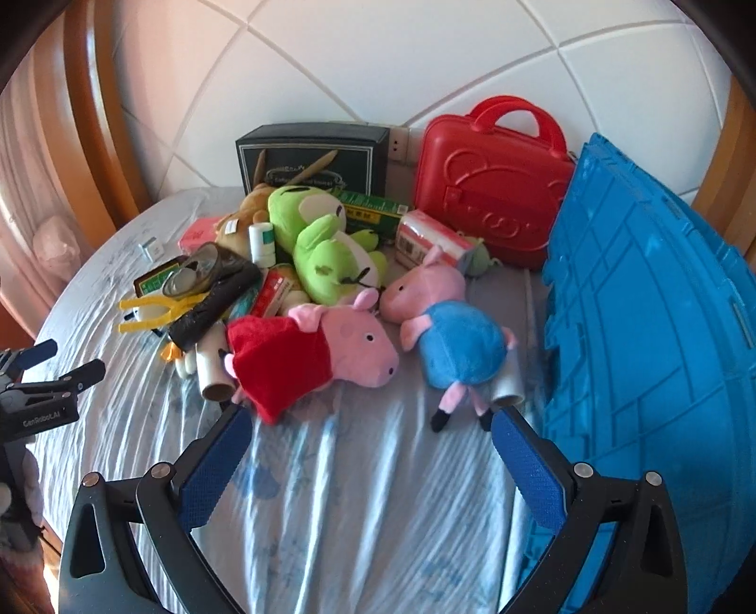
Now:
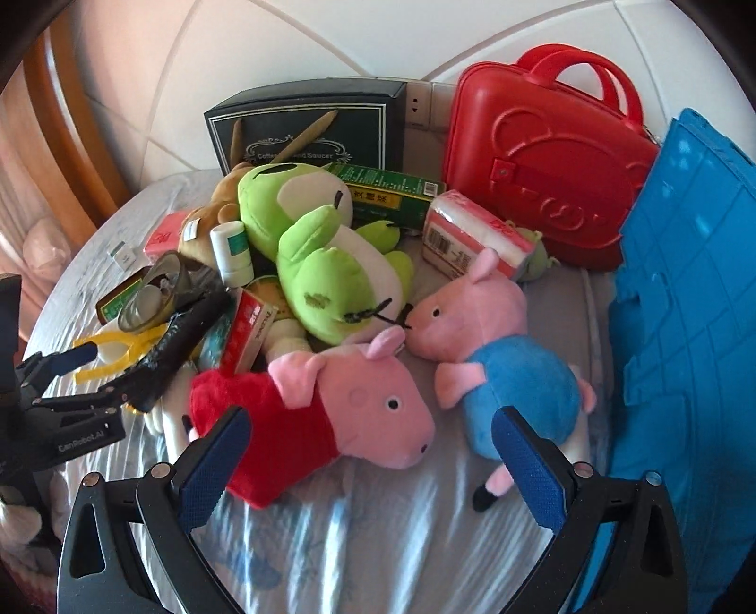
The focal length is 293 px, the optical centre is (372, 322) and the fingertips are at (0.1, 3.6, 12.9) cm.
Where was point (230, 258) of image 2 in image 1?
[262, 246]
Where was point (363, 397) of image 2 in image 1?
[350, 330]
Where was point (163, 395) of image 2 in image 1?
[198, 342]
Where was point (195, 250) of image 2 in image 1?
[231, 241]
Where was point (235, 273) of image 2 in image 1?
[264, 257]
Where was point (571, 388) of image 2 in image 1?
[493, 329]
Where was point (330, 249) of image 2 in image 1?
[333, 240]
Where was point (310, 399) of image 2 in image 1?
[316, 328]
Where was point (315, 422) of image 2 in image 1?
[318, 344]
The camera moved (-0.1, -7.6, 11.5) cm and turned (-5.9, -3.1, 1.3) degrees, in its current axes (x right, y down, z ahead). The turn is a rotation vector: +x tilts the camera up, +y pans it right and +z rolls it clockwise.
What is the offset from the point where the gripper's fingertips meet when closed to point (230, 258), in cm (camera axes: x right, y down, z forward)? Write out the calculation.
Match in image 1: (262, 246)
Lens distortion: large, but it mostly cancels out here
Corrected for the turn = (262, 246) rotated by (5.9, 3.1, -1.3) degrees = (275, 217)
Shift in x = 275 - 230 = 45 px
Pixels from centre = 275 - 372 = -97 px
Depth = (focal length * move right - pixels from centre * move ahead) / shift = (293 * (-0.1) - (-97) * 11.5) / 45 = (-29.3 - (-1115.5)) / 45 = 1086.2 / 45 = 24.1 cm
Right of the camera ≈ -13.0 cm
Down from the camera ≈ -5.9 cm
Offset = (right, down, depth) - fingertips = (-13.0, -5.9, 24.1) - (0.1, 3.6, 12.9) = (-13.1, -9.5, 11.2) cm
Is that point where the fingertips would close? no
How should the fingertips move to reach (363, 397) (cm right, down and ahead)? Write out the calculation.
Match in image 1: (350, 330)
Lens distortion: small
Corrected for the turn = (350, 330) rotated by (5.9, 3.1, -1.3) degrees = (366, 300)
Shift in y = 300 - 397 = -97 px
Pixels from centre = 300 - 322 = -22 px
Depth = (focal length * move down - pixels from centre * move ahead) / shift = (293 * (-7.6) - (-22) * 11.5) / (-97) = (-2226.8 - (-253)) / (-97) = -1973.8 / (-97) = 20.3 cm
Right of the camera ≈ -0.7 cm
Down from the camera ≈ 5.4 cm
Offset = (right, down, depth) - fingertips = (-0.7, 5.4, 20.3) - (0.1, 3.6, 12.9) = (-0.8, 1.8, 7.4) cm
Is that point where the fingertips would close? no
